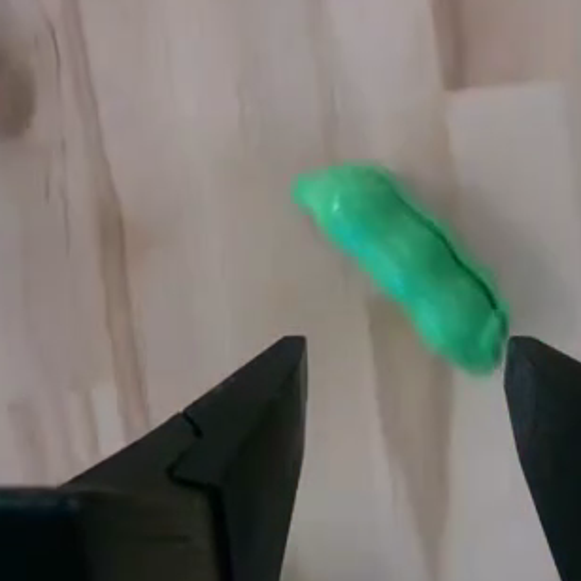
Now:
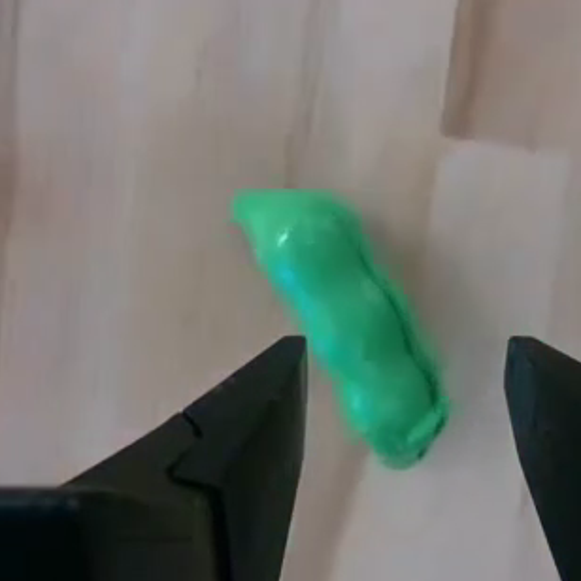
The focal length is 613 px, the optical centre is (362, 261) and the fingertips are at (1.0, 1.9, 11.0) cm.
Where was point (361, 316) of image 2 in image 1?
[416, 253]
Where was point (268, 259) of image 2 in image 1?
[329, 225]
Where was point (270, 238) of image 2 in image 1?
[326, 209]
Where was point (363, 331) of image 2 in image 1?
[420, 263]
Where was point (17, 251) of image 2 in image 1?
[138, 273]
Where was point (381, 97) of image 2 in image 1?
[388, 75]
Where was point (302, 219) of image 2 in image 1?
[348, 188]
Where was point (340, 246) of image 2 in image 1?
[385, 201]
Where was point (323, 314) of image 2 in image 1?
[385, 259]
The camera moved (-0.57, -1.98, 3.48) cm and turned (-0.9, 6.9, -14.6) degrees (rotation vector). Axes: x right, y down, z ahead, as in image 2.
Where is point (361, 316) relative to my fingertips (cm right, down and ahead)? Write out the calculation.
Same point in image 1: (416, 253)
Lens distortion: small
Corrected for the turn = (416, 253) rotated by (0.9, -6.9, 14.6) degrees = (344, 248)
Disparity in y = 248 − 316 = -68 px
Pixels from centre = 248 − 261 = -13 px
Depth = (focal length × move down − pixels from centre × move ahead) / disparity = (613 × (-1.98) − (-13) × 3.48) / (-68) = (-1213.74 − (-45.24)) / (-68) = -1168.5 / (-68) = 17.2 cm
Right of the camera = (x − centre x) × depth / focal length = (361 − 362) × 17.2 / 613 = 0.0 cm
Down from the camera = (y − centre y) × depth / focal length = (316 − 261) × 17.2 / 613 = 1.5 cm
Offset = (right, down, depth) − fingertips = (0.0, 1.5, 17.2) − (1.0, 1.9, 11.0) = (-1.0, -0.4, 6.2) cm
Between the fingers? no
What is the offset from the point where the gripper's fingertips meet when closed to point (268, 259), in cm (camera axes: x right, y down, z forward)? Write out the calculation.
Same point in image 1: (329, 225)
Lens distortion: small
Corrected for the turn = (329, 225) rotated by (0.9, -6.9, 14.6) degrees = (266, 198)
Disparity in y = 198 − 259 = -61 px
Pixels from centre = 198 − 261 = -63 px
Depth = (focal length × move down − pixels from centre × move ahead) / disparity = (613 × (-1.98) − (-63) × 3.48) / (-61) = (-1213.74 − (-219.24)) / (-61) = -994.5 / (-61) = 16.3 cm
Right of the camera = (x − centre x) × depth / focal length = (268 − 362) × 16.3 / 613 = -2.5 cm
Down from the camera = (y − centre y) × depth / focal length = (259 − 261) × 16.3 / 613 = -0.1 cm
Offset = (right, down, depth) − fingertips = (-2.5, -0.1, 16.3) − (1.0, 1.9, 11.0) = (-3.5, -2.0, 5.3) cm
Between the fingers? no
